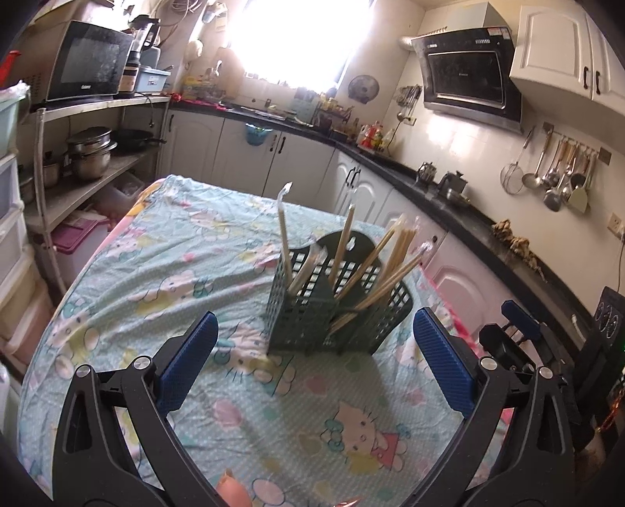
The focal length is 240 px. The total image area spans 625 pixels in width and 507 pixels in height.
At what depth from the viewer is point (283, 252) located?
0.259m

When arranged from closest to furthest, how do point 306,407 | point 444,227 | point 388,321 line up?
point 306,407 < point 388,321 < point 444,227

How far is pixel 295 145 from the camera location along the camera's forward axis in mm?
1582

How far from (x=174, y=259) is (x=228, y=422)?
27.6 cm

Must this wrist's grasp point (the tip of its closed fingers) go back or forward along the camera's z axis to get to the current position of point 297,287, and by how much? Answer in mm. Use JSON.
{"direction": "forward", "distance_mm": 96}

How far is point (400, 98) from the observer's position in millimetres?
1816

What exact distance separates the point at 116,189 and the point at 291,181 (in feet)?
3.972

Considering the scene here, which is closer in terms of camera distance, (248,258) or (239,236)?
(248,258)

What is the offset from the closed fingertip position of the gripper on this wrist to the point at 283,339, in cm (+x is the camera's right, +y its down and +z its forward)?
(-3.5, 7.9, 15.5)

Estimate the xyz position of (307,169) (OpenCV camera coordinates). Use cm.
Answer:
(-3.4, -58.4, 170.7)

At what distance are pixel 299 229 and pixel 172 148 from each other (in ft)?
4.544

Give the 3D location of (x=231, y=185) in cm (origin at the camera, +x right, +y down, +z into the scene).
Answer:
(-59.2, -46.5, 165.7)

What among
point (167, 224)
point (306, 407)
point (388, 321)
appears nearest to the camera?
point (306, 407)

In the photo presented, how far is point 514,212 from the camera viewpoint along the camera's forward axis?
86.9 centimetres

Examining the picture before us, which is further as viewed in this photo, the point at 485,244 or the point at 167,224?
the point at 485,244

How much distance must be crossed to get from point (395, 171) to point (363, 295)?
1.081 m

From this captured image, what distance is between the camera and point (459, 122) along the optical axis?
1.216 metres

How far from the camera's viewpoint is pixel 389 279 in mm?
274

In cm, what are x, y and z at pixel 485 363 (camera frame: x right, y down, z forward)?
(6.2, 4.1, 6.2)

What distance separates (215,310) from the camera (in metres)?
0.317

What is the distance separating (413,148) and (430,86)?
534mm

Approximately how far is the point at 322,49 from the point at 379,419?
2.530 m

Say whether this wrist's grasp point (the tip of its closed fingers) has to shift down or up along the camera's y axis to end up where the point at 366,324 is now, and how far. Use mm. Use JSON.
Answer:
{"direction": "down", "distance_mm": 65}

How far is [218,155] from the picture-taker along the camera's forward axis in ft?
4.925

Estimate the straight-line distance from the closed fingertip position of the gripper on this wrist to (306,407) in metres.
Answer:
0.188

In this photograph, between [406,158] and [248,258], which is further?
[406,158]

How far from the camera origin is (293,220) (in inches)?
24.88
